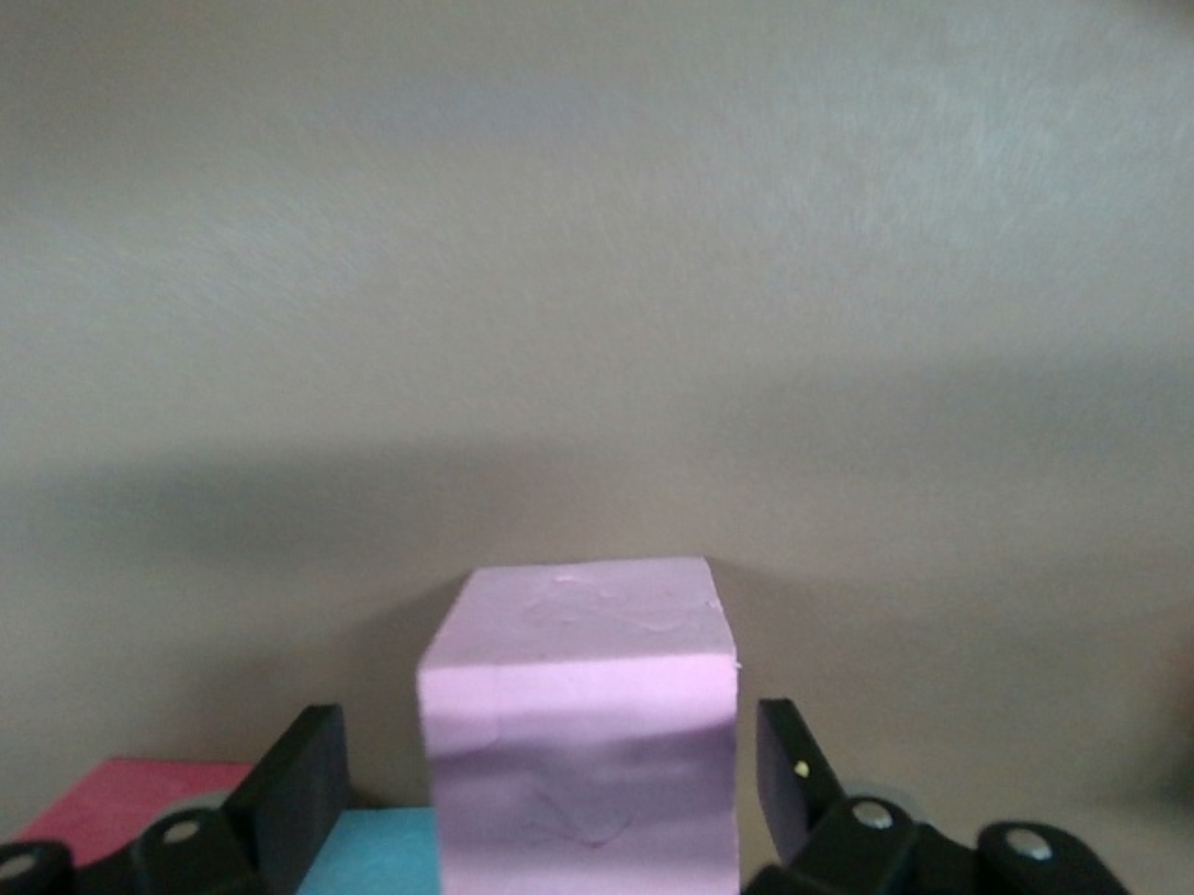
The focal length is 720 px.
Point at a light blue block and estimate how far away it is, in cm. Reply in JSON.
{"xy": [379, 849], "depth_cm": 19.4}
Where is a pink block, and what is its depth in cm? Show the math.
Pixel: (579, 685)
Endpoints: (424, 728), (732, 725)
Size in the image = sqrt((732 - 424)^2 + (728 - 725)^2) = 308 px
True size ≈ 5.8 cm
Depth = focal length * true size / size in the image = 720 * 5.8 / 308 = 13.6 cm
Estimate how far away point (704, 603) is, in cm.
16.2
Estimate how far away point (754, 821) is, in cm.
21.3
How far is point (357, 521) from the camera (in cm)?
20.0
